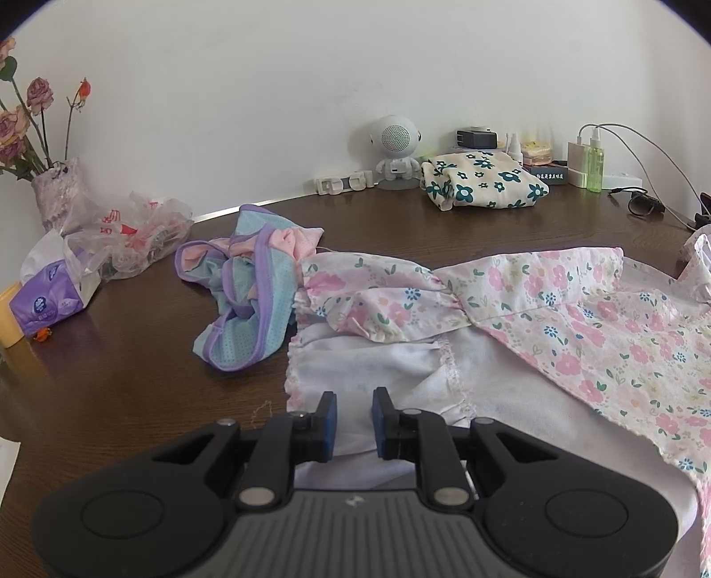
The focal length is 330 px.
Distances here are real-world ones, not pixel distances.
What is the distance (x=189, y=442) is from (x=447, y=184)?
418mm

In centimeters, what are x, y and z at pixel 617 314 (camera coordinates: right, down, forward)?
(19.6, -0.5, 18.9)

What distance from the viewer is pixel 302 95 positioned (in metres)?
0.484

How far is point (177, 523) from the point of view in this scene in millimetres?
46

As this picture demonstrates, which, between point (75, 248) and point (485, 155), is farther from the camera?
point (485, 155)

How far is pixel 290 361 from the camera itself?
19.5cm

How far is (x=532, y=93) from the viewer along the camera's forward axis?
0.485 metres

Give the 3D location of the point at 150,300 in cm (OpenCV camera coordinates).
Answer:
(-23.4, -2.4, 32.5)

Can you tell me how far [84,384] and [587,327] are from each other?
402 millimetres

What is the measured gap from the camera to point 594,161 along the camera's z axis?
1.462ft

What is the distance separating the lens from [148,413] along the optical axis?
186 millimetres

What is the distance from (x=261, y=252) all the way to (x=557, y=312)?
22.2cm

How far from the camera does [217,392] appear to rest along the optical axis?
0.197 meters

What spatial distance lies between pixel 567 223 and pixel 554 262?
20.2 cm

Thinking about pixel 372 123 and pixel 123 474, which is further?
pixel 372 123

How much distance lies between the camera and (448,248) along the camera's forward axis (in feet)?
1.044
